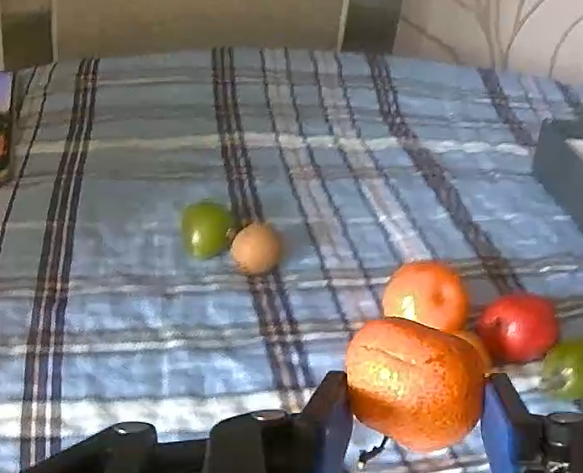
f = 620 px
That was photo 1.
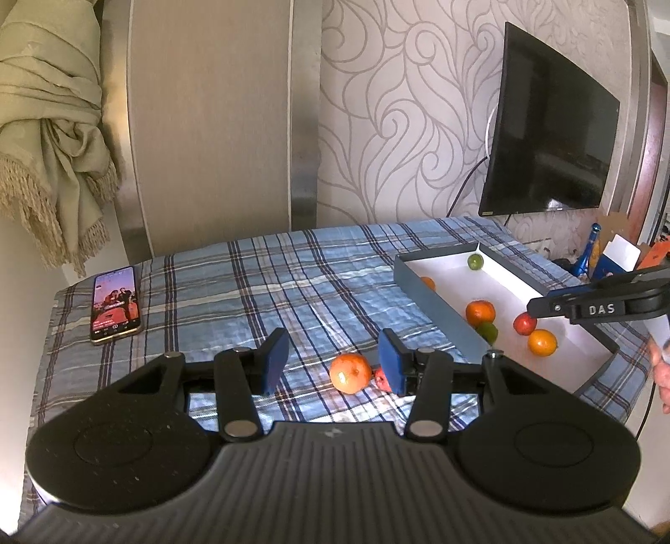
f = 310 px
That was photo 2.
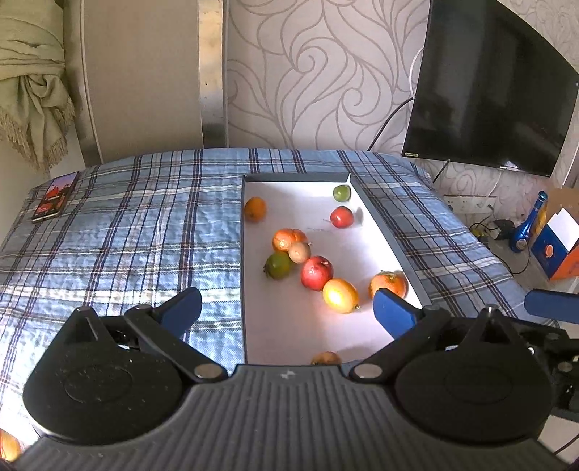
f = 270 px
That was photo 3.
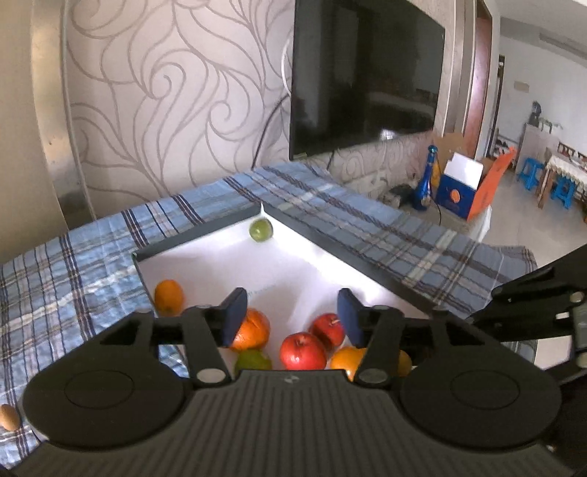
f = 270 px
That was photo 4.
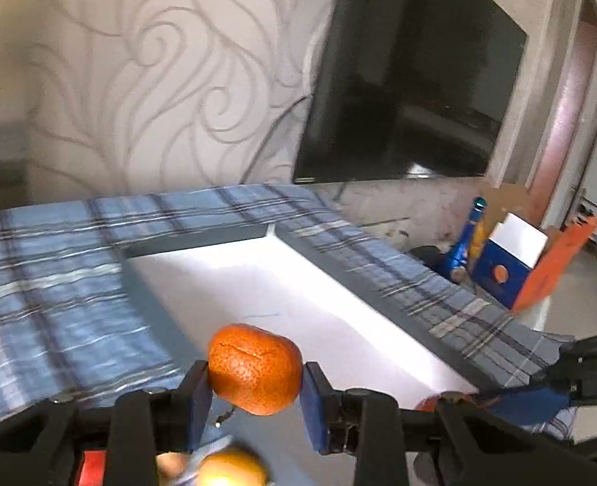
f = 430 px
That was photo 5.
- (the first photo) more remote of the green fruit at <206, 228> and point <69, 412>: the green fruit at <206, 228>
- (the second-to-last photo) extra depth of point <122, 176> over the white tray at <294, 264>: 15 centimeters
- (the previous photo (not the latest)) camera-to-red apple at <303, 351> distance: 17 centimeters
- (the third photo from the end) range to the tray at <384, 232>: 32 centimeters
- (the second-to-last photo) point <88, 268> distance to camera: 27 centimeters
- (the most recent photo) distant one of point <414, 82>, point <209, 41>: point <414, 82>
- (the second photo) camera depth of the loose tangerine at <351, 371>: 27 centimeters
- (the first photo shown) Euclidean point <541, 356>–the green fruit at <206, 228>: 17 centimeters
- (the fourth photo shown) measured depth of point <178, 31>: 39 centimeters
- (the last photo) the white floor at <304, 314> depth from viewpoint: 38 centimeters
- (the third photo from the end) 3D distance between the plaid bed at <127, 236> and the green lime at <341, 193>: 33 centimeters
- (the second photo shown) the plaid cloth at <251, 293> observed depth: 41 centimeters
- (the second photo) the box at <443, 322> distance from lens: 35 centimeters
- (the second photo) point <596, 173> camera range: 93 centimeters
